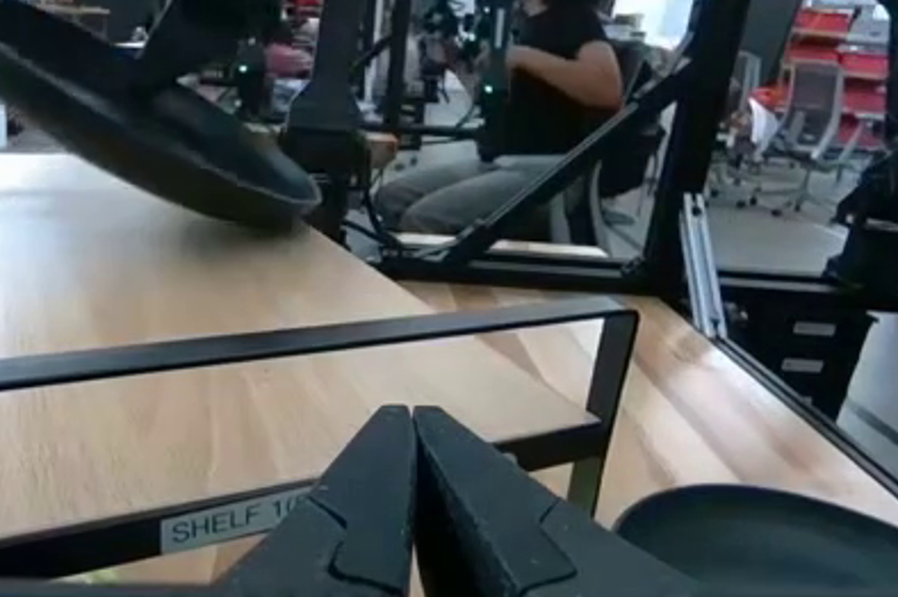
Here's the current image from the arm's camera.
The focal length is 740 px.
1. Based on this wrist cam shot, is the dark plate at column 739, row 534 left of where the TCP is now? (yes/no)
No
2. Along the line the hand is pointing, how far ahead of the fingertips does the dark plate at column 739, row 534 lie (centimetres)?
22.9 centimetres
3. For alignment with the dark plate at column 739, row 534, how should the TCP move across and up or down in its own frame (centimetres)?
Right by 19.4 centimetres, down by 18.7 centimetres
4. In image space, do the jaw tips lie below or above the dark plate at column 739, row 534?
Above
